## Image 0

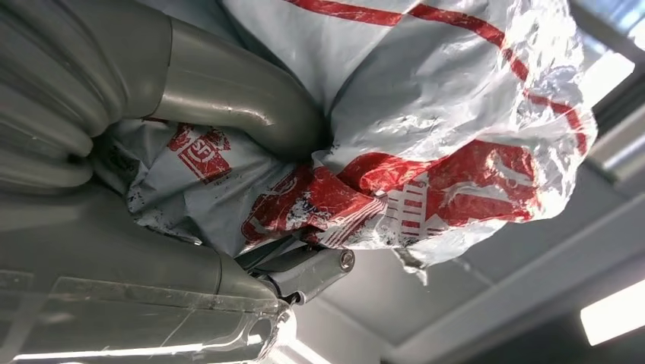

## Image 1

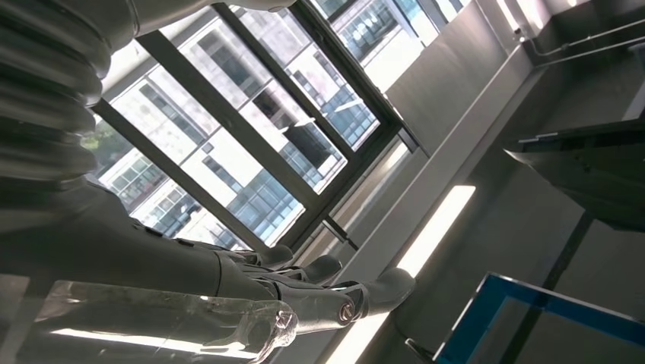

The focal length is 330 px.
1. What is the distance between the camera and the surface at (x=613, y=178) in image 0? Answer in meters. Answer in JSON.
{"answer_m": 2.48}
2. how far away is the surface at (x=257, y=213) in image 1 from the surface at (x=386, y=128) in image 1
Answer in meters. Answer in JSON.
{"answer_m": 1.58}
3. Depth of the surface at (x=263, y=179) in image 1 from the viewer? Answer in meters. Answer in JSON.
{"answer_m": 3.09}
